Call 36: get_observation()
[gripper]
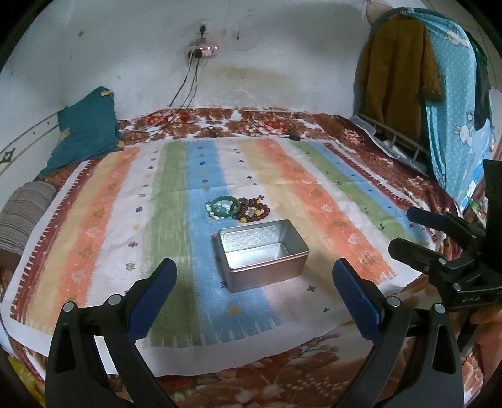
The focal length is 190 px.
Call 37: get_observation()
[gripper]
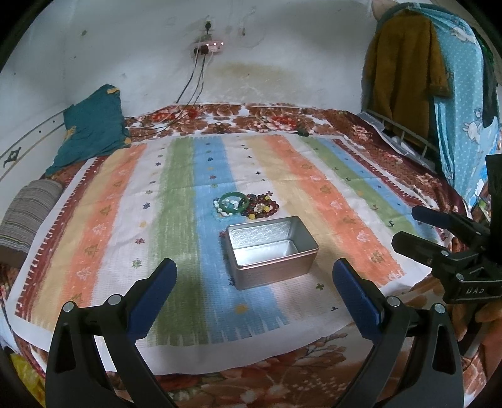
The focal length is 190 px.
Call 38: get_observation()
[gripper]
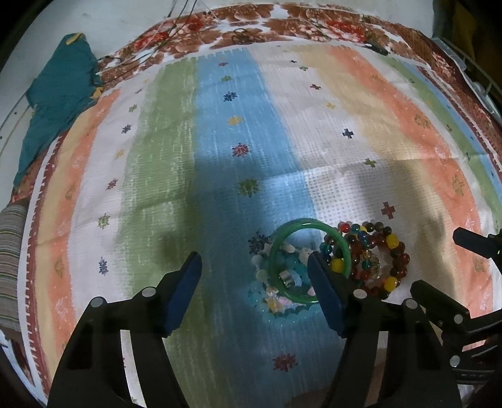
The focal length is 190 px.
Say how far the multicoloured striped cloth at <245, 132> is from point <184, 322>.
0.223 meters
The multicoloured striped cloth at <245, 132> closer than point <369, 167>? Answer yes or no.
no
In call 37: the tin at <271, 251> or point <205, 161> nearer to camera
the tin at <271, 251>
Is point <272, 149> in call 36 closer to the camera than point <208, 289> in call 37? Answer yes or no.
no
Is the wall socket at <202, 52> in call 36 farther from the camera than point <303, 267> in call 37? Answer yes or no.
yes
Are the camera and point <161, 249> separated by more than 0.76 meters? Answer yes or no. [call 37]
no
